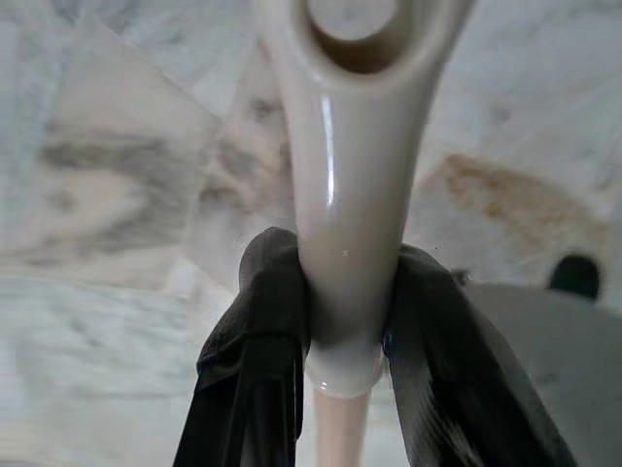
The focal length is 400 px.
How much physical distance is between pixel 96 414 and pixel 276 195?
60.6cm

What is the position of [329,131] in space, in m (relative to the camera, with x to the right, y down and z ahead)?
(0.003, -0.016, 0.061)

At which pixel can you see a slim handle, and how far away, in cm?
(347,195), 6.7 cm

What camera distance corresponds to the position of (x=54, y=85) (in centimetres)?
66.9

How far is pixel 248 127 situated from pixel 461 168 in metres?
0.34

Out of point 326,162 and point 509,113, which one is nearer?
point 326,162

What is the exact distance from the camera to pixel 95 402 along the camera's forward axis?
32.28 inches

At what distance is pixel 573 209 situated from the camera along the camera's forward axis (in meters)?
0.61

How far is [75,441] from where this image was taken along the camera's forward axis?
83.6 centimetres

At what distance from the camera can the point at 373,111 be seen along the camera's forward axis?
2.32 inches

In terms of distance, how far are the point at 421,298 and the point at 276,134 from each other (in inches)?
22.80

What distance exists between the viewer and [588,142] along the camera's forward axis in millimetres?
593

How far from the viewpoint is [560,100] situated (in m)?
0.57

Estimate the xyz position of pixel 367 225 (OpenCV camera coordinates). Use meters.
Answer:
(0.010, -0.001, 0.070)

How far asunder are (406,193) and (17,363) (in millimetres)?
1028

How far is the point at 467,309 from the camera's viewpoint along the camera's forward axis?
70 millimetres

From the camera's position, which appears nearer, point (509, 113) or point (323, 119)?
point (323, 119)
